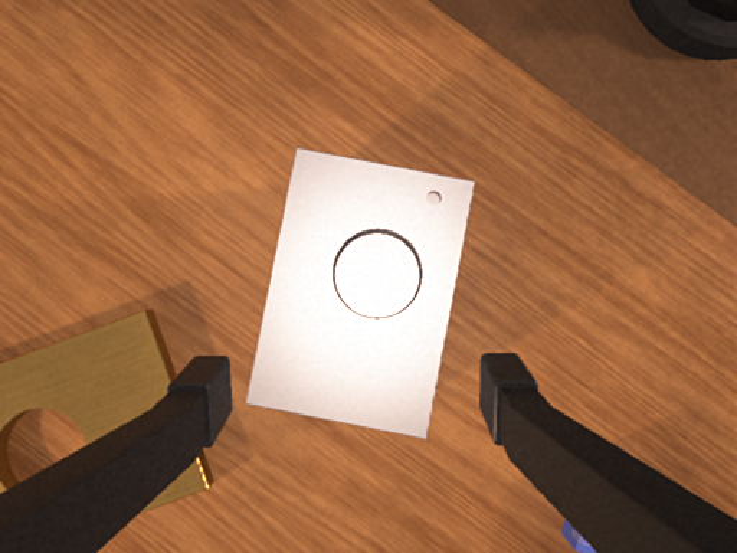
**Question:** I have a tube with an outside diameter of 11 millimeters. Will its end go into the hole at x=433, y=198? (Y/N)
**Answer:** N

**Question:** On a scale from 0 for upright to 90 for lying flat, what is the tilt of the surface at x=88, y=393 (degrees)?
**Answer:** 90

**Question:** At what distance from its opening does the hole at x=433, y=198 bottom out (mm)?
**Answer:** 6

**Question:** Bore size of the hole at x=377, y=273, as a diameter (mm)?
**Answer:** 33

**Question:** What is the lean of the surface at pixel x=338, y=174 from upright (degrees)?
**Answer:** 90

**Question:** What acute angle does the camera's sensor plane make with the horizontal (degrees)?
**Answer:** 2

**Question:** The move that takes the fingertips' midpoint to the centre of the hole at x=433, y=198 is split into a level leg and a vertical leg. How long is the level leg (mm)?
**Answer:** 61

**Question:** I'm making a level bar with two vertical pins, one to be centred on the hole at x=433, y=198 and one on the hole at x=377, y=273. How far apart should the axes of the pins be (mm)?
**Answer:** 34

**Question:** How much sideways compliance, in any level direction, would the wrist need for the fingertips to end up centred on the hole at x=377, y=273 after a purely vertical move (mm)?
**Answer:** 28

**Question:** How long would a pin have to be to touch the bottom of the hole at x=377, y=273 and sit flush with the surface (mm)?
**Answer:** 24

